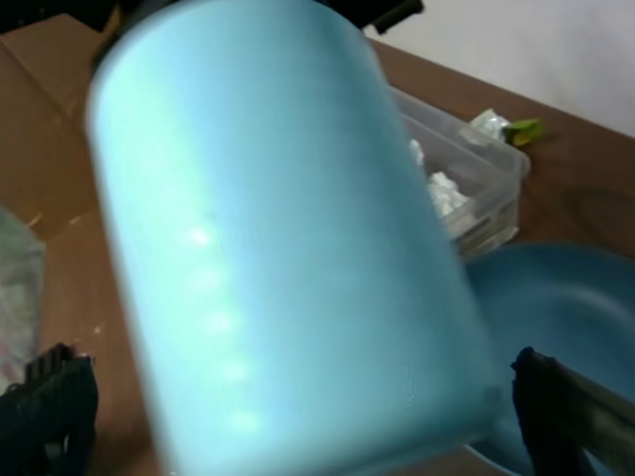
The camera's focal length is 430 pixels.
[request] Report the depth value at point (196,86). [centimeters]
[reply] 6.4 cm.
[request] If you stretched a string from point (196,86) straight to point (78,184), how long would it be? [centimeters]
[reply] 90.8 cm.
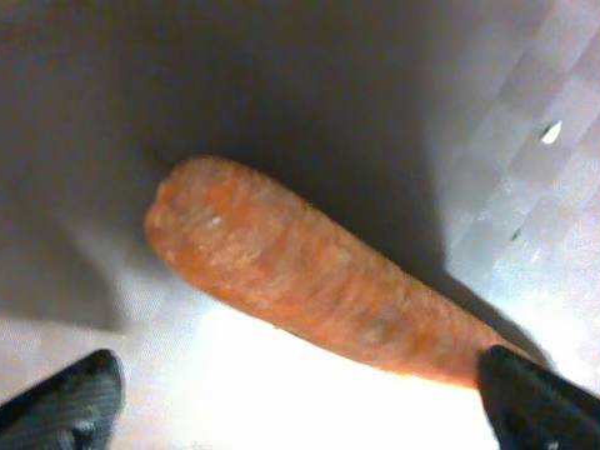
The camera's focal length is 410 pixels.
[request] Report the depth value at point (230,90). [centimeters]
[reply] 8.8 cm.
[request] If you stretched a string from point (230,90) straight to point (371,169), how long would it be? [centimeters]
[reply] 3.7 cm.
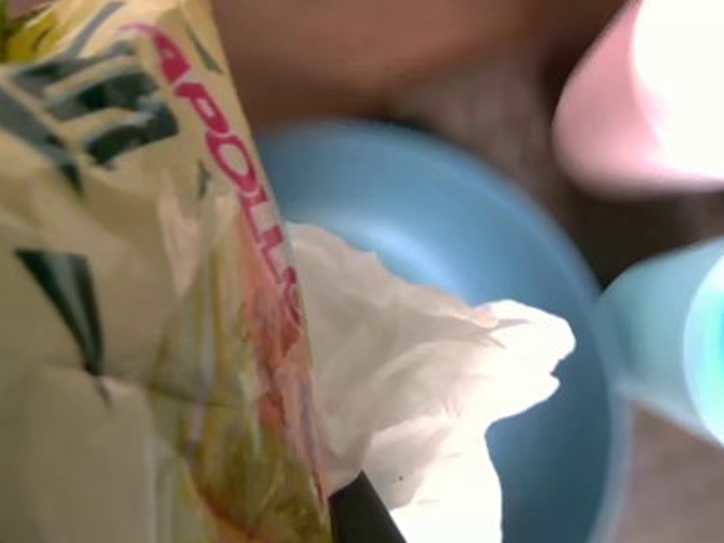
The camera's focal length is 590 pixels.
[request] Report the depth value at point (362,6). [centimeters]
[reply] 26.1 cm.
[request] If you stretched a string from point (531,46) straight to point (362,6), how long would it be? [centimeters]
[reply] 7.7 cm.
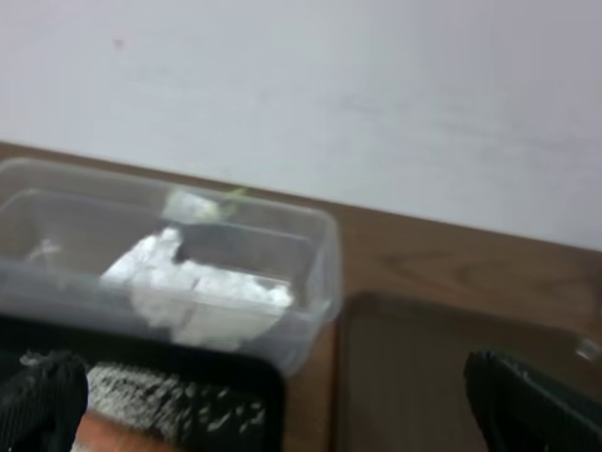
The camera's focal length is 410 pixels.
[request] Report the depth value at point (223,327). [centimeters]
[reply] 31.1 cm.
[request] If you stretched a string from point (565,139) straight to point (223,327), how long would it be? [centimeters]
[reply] 48.1 cm.
